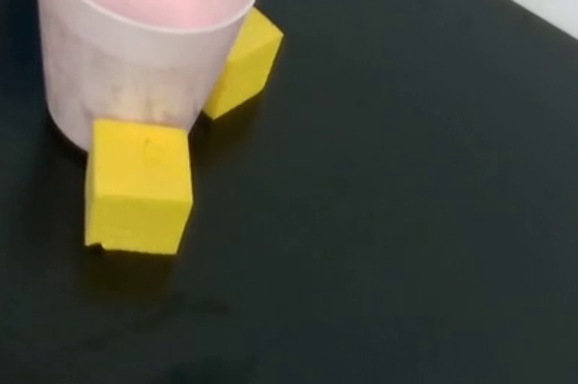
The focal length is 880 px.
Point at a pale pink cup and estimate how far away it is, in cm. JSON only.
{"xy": [117, 67], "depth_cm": 31.7}
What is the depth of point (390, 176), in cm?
42.7
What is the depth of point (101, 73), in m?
0.321
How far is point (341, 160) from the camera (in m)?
0.420
